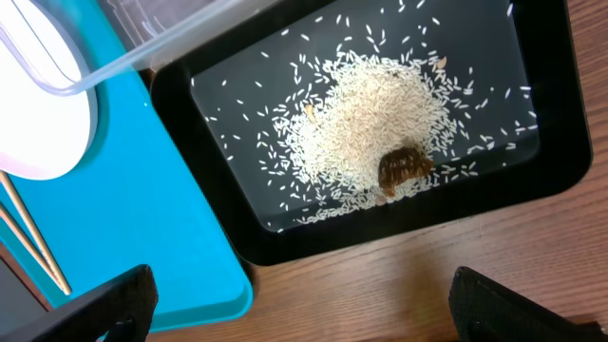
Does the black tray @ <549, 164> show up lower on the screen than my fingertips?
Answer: no
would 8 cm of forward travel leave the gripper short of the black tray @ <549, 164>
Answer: yes
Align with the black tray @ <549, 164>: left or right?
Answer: right
